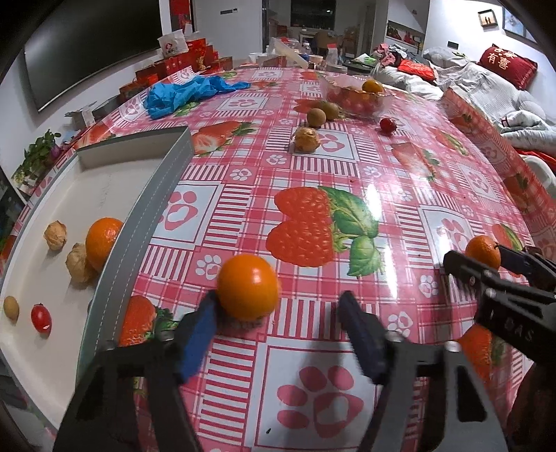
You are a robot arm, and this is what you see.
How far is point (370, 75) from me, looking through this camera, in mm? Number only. 591
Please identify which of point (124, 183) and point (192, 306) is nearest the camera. point (192, 306)
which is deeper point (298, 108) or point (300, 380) point (298, 108)
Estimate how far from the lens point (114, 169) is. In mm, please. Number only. 203
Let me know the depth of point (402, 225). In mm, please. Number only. 160
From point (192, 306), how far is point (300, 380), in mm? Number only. 78
